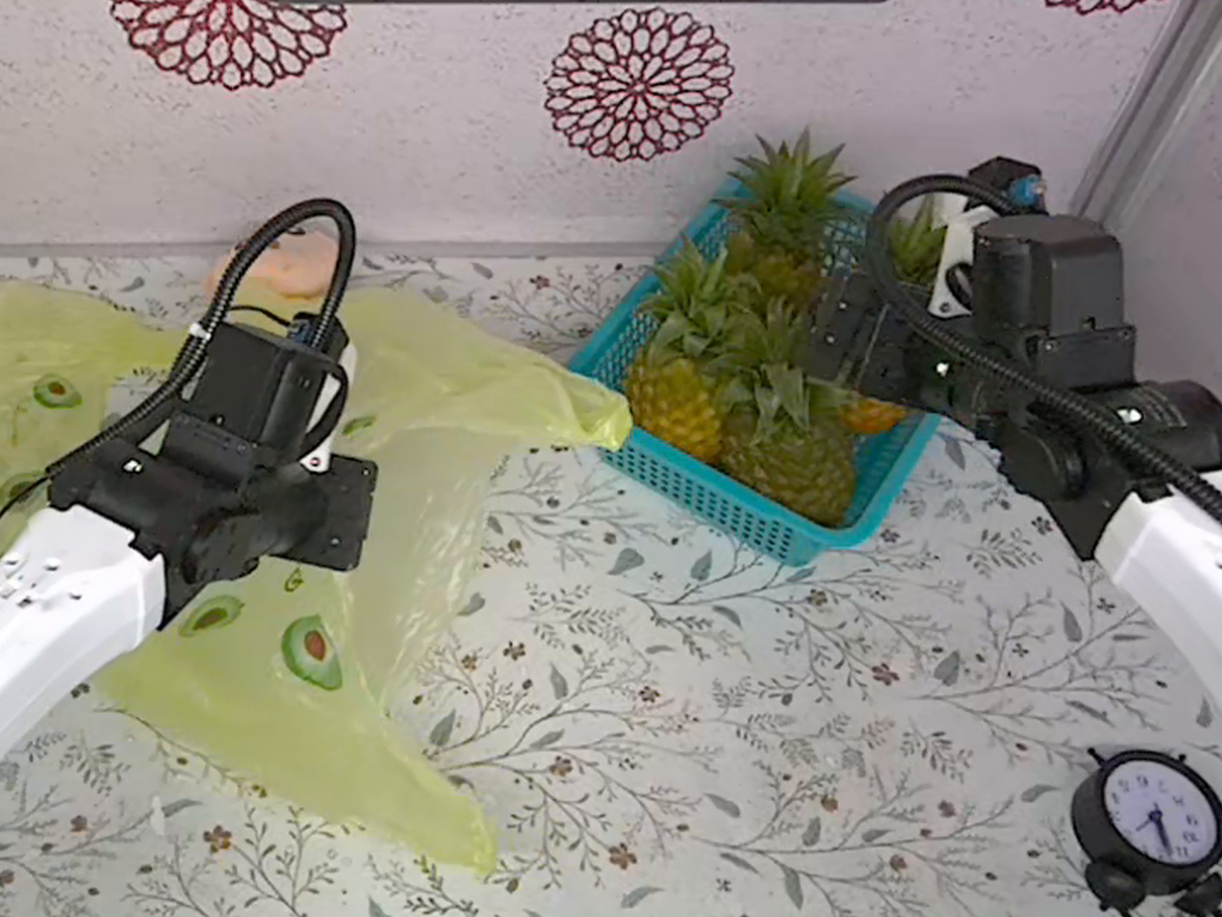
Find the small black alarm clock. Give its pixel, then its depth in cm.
(1144, 827), 85.8 cm
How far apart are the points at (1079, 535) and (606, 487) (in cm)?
51.6
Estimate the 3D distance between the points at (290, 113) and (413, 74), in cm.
12.0
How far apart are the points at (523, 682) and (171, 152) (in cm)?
58.6
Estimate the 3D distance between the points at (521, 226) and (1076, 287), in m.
0.715
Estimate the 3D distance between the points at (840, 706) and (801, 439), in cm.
20.2
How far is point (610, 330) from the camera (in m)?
1.052
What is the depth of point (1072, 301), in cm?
59.0
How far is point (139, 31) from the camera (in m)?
1.100
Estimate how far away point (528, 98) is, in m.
1.155
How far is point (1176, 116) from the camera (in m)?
1.126
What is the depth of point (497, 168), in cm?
122.6
